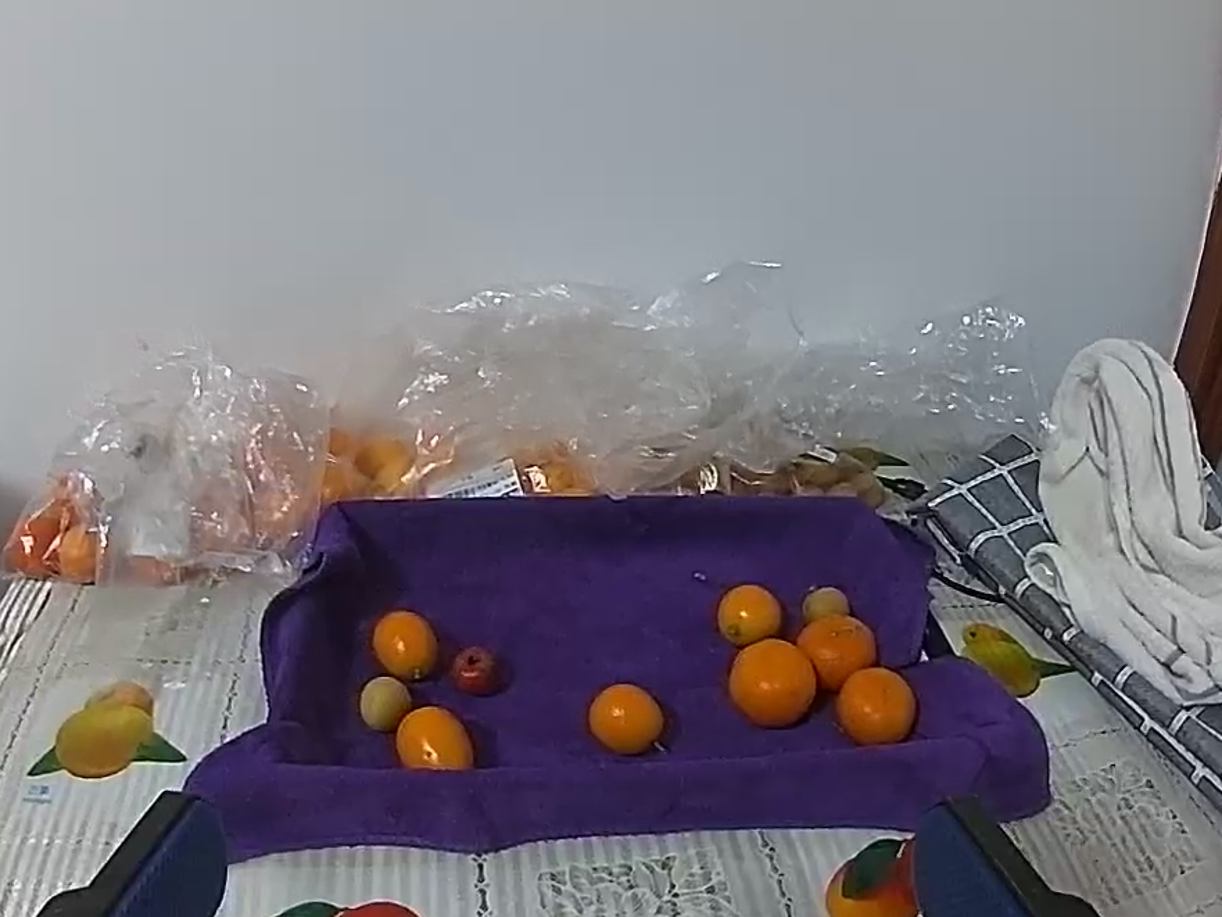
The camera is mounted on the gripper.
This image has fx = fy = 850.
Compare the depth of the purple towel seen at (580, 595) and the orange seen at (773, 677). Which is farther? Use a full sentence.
Ranking the purple towel seen at (580, 595) and the orange seen at (773, 677) by depth, the farther comes out as the purple towel.
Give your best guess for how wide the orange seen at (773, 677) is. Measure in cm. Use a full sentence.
The estimated width of the orange seen at (773, 677) is 4 cm.
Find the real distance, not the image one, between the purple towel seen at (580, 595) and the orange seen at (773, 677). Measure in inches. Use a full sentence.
The orange seen at (773, 677) lies at a distance from the purple towel seen at (580, 595) of about 5 in.
